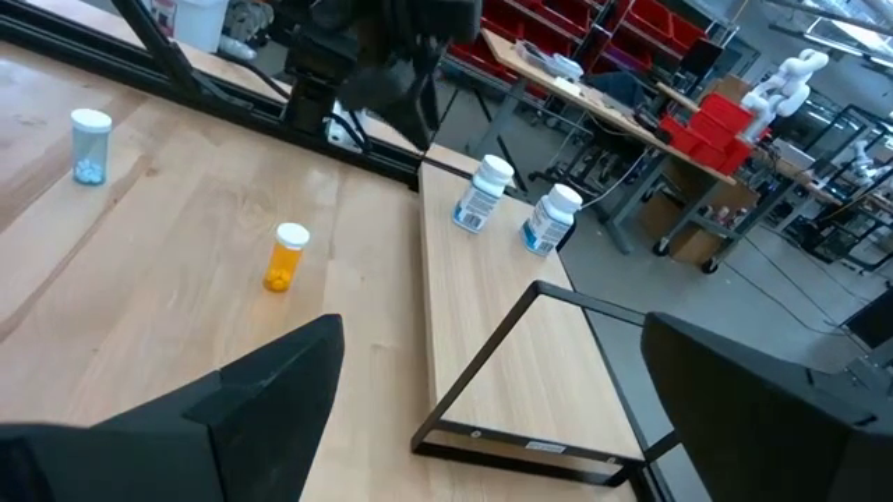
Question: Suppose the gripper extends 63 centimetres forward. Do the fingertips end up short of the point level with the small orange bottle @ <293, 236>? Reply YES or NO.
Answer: NO

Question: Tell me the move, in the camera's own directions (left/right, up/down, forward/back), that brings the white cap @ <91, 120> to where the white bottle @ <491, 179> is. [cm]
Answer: right: 33.9 centimetres, down: 2.4 centimetres, forward: 14.9 centimetres

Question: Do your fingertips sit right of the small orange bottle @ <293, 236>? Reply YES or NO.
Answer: YES

